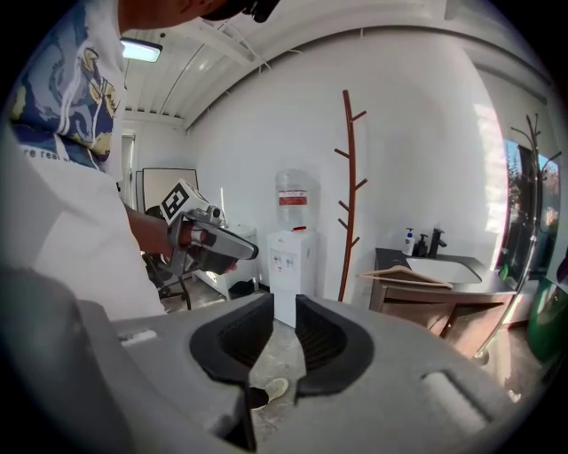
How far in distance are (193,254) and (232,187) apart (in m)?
1.570

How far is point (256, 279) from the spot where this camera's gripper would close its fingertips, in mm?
1649

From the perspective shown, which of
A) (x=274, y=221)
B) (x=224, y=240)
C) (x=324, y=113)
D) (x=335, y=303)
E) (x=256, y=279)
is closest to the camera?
(x=335, y=303)

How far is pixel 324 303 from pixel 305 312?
0.049 feet

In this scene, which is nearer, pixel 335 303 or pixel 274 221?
pixel 335 303

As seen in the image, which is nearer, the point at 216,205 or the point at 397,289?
the point at 397,289

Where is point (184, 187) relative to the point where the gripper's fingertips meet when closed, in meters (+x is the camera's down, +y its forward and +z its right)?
(-0.122, 0.085, -0.162)

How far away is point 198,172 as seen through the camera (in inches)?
83.10

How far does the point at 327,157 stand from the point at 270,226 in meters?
0.829

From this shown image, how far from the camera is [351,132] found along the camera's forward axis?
568 mm

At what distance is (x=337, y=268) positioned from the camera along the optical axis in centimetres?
104.9

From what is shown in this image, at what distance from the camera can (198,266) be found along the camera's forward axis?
0.219 metres

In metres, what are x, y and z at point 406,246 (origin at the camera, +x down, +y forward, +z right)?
(0.118, 0.673, 0.764)

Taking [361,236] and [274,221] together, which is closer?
[361,236]

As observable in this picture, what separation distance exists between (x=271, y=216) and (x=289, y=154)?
611mm

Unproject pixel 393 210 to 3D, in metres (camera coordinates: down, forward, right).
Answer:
(-0.118, 0.753, 0.730)

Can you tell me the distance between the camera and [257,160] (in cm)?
129.7

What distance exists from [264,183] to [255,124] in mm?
697

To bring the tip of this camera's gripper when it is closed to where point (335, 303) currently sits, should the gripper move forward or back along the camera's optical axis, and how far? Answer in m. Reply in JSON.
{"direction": "back", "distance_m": 0.021}

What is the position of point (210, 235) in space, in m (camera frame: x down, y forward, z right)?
(0.011, 0.191, -0.113)

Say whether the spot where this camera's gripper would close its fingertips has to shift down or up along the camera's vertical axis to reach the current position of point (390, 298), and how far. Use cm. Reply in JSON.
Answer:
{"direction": "down", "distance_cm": 24.4}

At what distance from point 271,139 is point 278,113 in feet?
0.886

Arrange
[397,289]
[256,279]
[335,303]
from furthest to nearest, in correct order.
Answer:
[256,279], [397,289], [335,303]

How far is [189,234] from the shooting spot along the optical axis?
0.641 feet

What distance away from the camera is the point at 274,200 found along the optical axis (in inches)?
50.14

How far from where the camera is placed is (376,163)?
757 millimetres

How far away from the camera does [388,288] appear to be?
44.3cm
